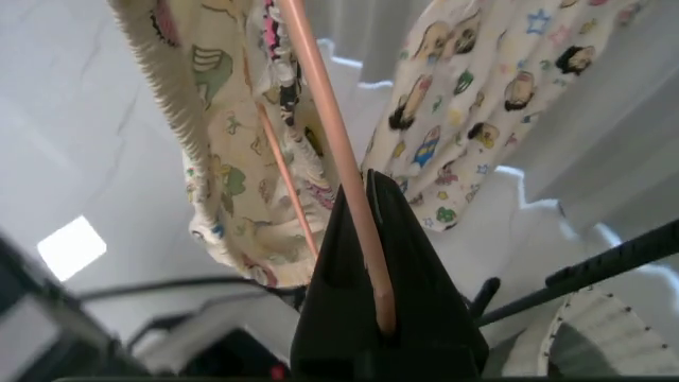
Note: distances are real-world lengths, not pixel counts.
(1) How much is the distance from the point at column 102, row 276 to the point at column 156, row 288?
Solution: 17.4 centimeters.
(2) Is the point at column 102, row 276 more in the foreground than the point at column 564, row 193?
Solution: Yes.
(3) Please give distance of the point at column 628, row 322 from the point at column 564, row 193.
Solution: 68.8 centimeters.
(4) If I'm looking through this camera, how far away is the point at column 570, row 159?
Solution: 113.1 centimeters.
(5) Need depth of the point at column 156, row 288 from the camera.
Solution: 102.8 centimeters.
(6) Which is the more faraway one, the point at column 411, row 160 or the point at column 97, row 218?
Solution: The point at column 97, row 218.
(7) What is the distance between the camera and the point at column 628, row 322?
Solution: 66.4 centimeters.
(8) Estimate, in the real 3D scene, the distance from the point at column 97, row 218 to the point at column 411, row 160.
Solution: 111.0 centimeters.
